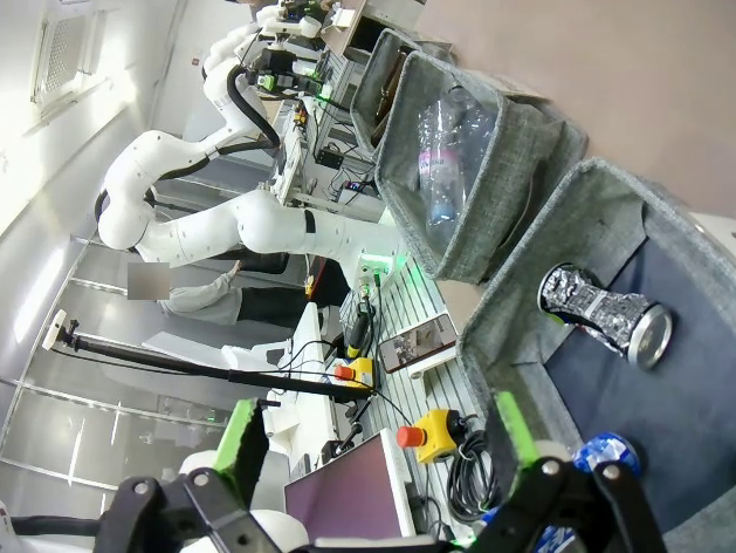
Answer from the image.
[INFO] the point at (x=125, y=397)/the point at (x=660, y=386) closer to camera: the point at (x=660, y=386)
[INFO] depth margin the point at (x=60, y=425) over the point at (x=418, y=140): 171 centimeters
[INFO] the crushed can located at (x=604, y=313) depth estimate: 28 centimeters
[INFO] est. distance the blue can located at (x=600, y=451) to the crushed can located at (x=604, y=313): 10 centimeters
[INFO] the blue can located at (x=600, y=451) z distance from camera: 26 centimeters
[INFO] the point at (x=377, y=236) camera depth: 106 centimeters
[INFO] further back: the point at (x=667, y=523) or the point at (x=174, y=429): the point at (x=174, y=429)
